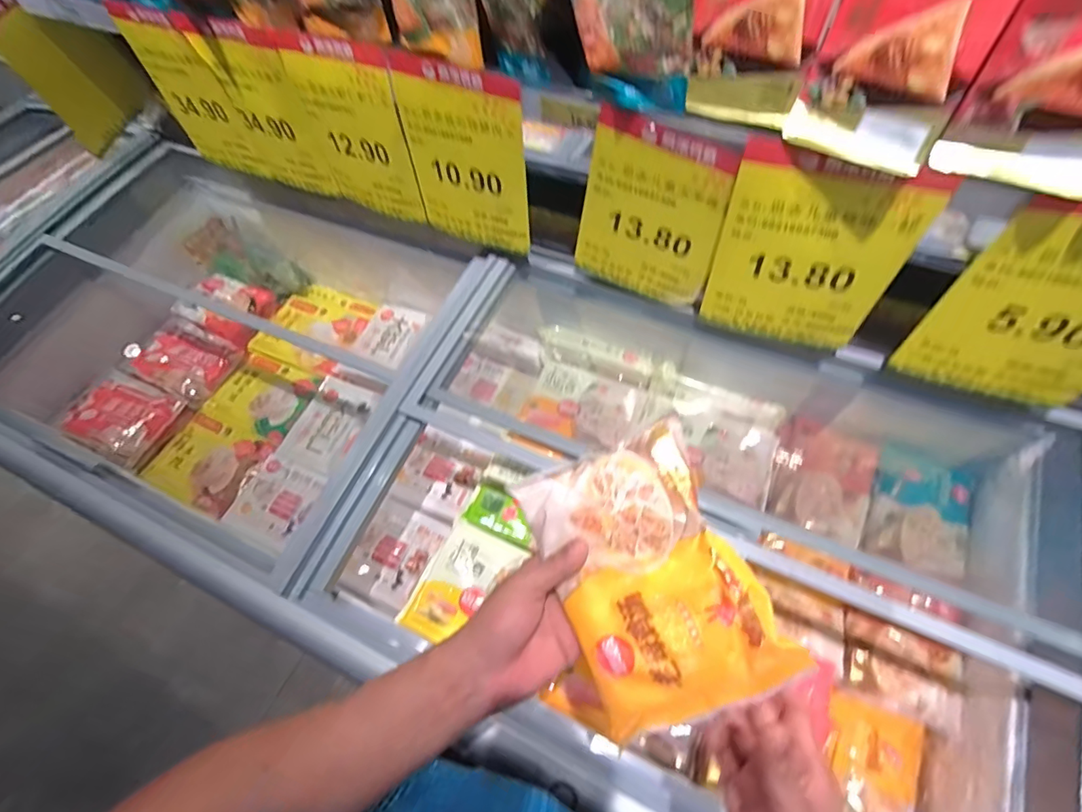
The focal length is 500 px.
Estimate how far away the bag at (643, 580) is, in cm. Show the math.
Opposite edges: (586, 458), (698, 720)
True size ≈ 22.6 cm
Size in pixels = √((698 - 586)² + (720 - 458)²) = 285 px
Depth = focal length · true size / size in pixels = 500 · 22.6 / 285 = 39.6 cm
